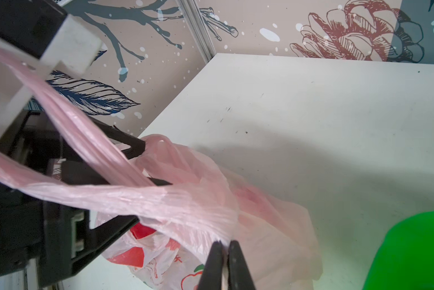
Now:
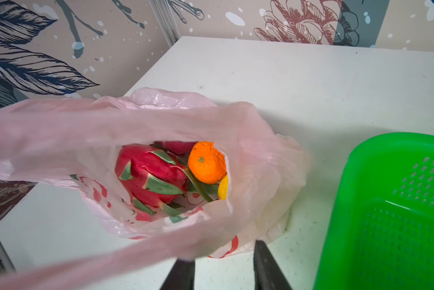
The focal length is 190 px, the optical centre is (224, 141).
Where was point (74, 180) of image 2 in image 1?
moved
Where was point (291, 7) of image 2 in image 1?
[332, 20]
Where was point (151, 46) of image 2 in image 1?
[188, 64]
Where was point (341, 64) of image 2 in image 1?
[396, 86]
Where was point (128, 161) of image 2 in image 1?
hidden
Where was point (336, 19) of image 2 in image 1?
[391, 31]
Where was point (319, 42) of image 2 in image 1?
[368, 57]
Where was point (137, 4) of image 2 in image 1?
[176, 27]
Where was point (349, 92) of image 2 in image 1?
[404, 125]
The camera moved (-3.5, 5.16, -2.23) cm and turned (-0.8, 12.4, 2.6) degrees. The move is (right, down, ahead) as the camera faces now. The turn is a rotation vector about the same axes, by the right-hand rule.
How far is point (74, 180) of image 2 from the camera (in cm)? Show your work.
In image 1: it moved, so can't triangulate
Estimated depth ≈ 20.1 cm
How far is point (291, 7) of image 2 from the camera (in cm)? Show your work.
In image 1: (332, 20)
Lens distortion: small, but non-square pixels can throw off triangulation
Estimated depth ≈ 47.8 cm
